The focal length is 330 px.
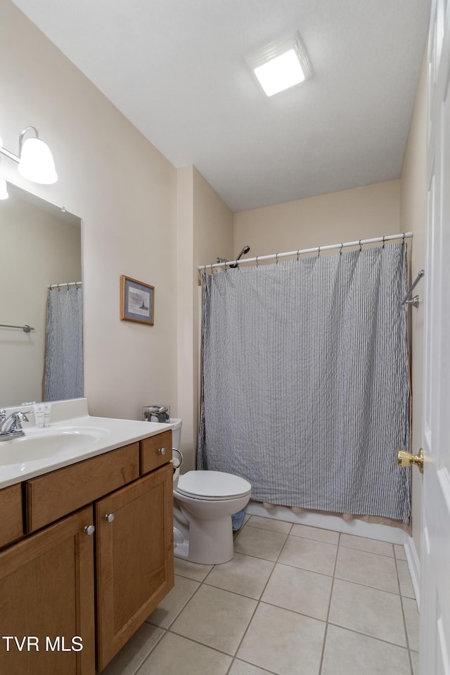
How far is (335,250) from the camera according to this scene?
8.74 feet

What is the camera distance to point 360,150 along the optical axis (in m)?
2.19

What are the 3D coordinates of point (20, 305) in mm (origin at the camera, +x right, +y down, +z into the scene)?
(-834, -131, 1328)

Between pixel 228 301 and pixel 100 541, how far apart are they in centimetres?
171

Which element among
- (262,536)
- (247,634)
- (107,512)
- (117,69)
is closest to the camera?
(107,512)

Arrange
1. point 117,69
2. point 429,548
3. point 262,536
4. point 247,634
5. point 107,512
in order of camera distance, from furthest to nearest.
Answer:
point 262,536 > point 117,69 > point 247,634 > point 107,512 > point 429,548

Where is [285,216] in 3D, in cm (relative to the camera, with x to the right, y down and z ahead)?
(54, -108, 292)

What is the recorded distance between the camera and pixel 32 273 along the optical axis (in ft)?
4.52

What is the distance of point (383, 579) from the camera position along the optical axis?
1617 mm

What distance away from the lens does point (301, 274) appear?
2203 millimetres

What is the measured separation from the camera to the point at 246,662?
1166 mm

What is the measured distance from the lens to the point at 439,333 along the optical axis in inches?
22.1

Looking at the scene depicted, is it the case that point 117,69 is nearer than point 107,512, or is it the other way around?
point 107,512

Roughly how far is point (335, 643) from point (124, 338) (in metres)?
1.65

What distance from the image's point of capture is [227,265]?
248 cm

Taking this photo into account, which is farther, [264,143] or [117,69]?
[264,143]

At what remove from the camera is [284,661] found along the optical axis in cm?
117

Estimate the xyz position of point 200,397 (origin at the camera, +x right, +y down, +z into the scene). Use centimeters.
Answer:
(-18, 45, 245)

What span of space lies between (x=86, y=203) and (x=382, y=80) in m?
1.63

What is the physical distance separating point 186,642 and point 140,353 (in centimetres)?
135

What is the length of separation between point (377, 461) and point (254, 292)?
134cm

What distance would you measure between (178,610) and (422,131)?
7.95 ft

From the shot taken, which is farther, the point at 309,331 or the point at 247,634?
the point at 309,331
